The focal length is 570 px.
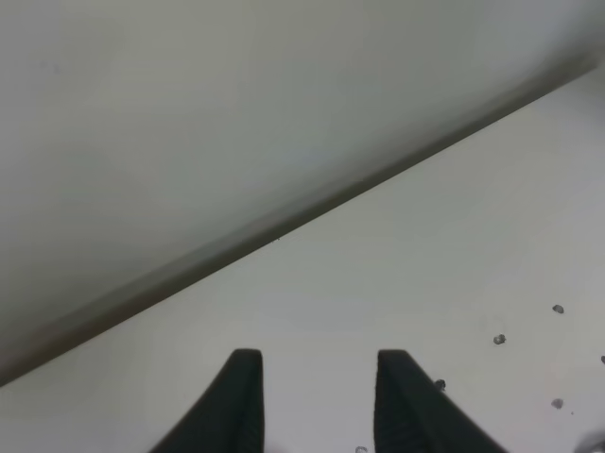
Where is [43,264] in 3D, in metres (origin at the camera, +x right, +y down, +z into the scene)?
(-0.202, 0.033, 0.455)

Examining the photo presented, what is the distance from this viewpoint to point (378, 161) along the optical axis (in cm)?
67.8

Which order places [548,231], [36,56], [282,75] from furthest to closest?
1. [548,231]
2. [282,75]
3. [36,56]

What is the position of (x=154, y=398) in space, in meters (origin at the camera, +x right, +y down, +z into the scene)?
(-0.121, 0.145, 0.477)

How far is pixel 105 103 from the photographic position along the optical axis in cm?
36.2

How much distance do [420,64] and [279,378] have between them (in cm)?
32.6

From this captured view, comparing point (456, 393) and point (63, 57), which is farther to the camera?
point (456, 393)

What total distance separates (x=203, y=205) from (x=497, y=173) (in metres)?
0.332

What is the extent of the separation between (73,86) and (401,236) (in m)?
0.351

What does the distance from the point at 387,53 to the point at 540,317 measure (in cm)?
28.3

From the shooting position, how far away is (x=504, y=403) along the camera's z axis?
0.489 m

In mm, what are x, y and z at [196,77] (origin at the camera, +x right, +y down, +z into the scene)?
(-71, -99, 393)

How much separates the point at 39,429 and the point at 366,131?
40.5cm

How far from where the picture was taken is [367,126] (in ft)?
1.965

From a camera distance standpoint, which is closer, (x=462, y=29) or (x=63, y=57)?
(x=63, y=57)

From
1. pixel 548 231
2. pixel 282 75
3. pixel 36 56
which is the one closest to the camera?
pixel 36 56

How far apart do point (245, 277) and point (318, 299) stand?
2.84 inches

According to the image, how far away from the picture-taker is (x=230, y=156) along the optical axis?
1.611 feet

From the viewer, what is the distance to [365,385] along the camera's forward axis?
19.39 inches

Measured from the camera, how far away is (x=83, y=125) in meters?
0.365

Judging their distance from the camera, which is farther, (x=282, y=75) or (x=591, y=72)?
(x=591, y=72)

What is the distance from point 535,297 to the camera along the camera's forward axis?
554 mm

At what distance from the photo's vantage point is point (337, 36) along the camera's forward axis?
0.452 meters
